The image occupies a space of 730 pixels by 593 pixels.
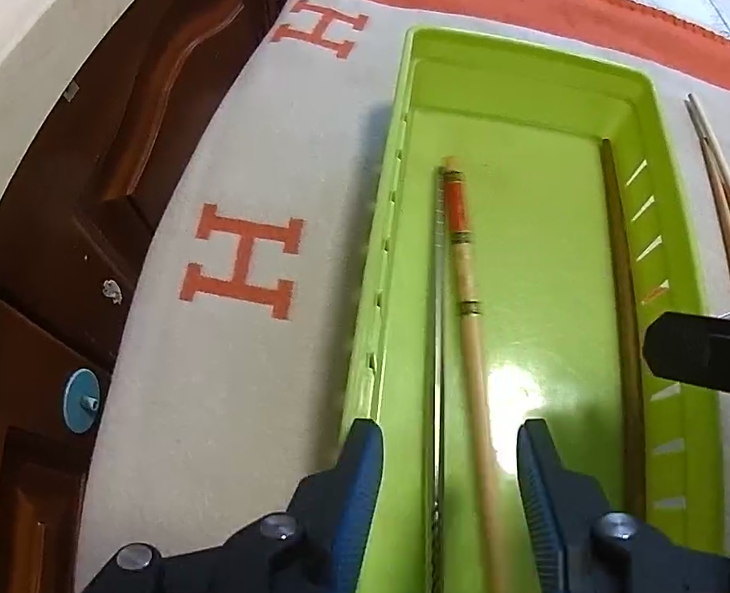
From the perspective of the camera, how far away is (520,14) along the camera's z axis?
27.3 centimetres

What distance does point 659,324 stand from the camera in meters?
0.118

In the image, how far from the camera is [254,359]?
18.0 cm

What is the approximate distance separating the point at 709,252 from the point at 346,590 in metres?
0.227

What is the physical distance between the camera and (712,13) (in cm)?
31.4

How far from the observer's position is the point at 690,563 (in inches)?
2.41

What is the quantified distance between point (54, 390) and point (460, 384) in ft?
0.673

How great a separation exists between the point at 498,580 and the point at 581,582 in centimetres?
9.7

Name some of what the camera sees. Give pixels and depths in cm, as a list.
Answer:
- cream cloth (239, 404): 17.3 cm
- dark brown chopstick (625, 306): 18.4 cm
- thin metal chopstick (438, 436): 16.6 cm

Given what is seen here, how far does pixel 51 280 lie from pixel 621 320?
0.266 m

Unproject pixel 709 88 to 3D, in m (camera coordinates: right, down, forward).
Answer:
(0.228, -0.145, 0.254)

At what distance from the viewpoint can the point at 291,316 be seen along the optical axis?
0.615ft

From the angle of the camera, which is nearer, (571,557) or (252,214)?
(571,557)

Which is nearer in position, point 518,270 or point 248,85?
point 518,270

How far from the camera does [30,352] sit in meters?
0.200

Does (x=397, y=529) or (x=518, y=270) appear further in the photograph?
(x=518, y=270)

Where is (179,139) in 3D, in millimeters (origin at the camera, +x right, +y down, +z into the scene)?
(-137, -111, 328)

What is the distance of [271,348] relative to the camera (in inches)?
7.17
